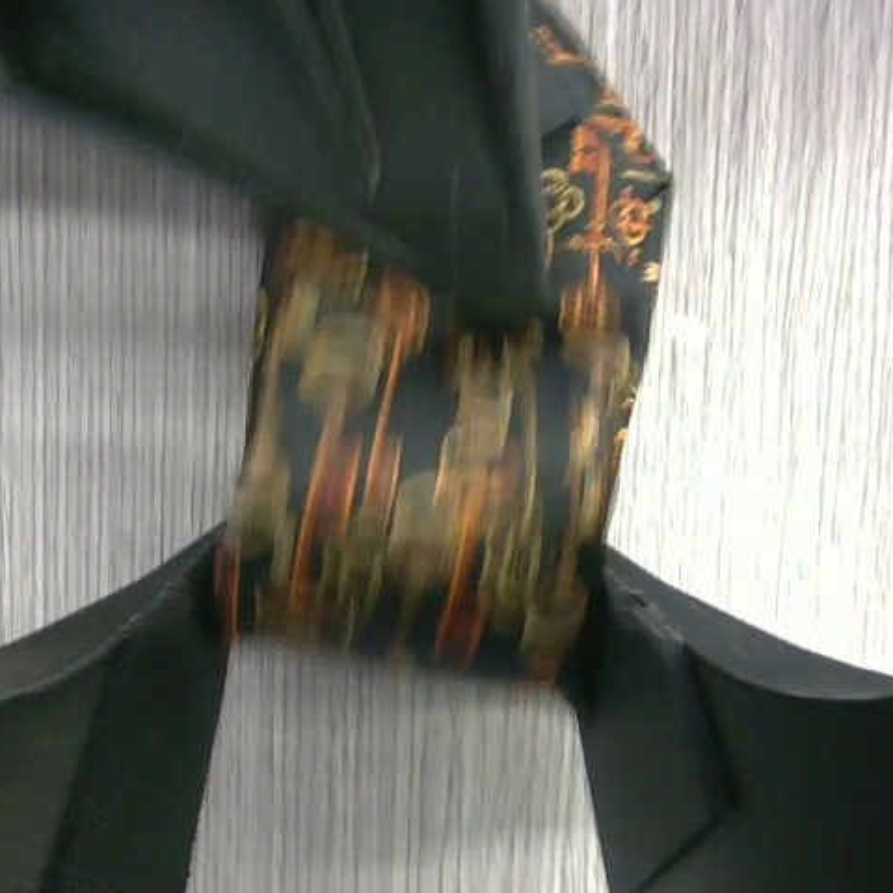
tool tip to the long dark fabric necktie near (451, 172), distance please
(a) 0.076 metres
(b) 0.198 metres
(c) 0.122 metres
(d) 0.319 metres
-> a
